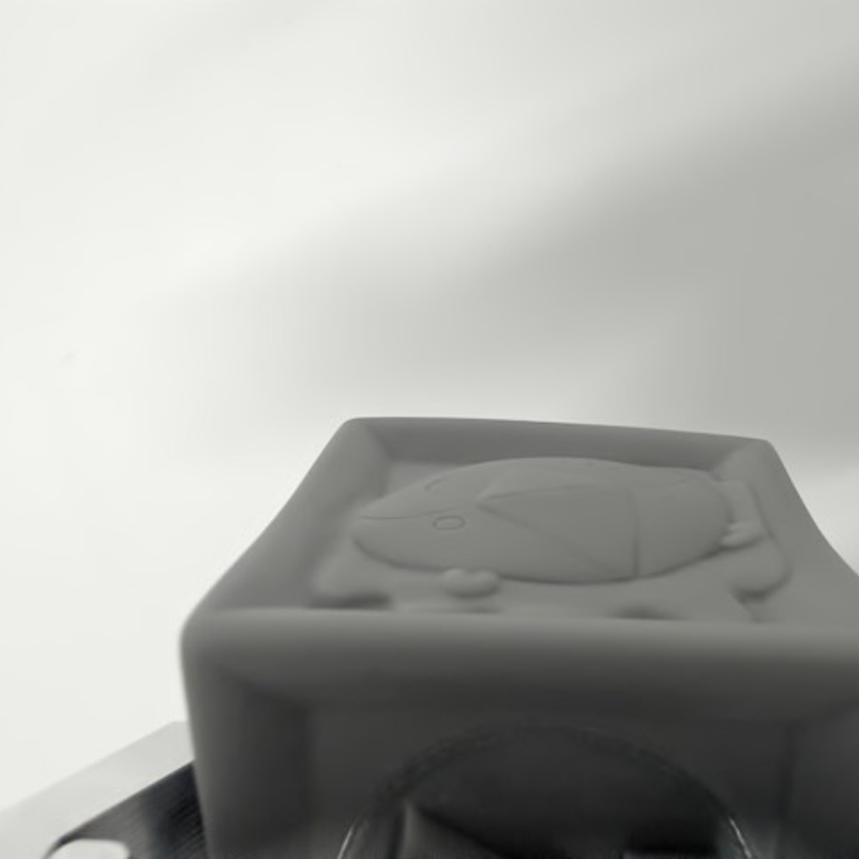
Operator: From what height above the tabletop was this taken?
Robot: approx. 19.9cm
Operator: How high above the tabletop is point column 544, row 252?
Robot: approx. 0.0cm
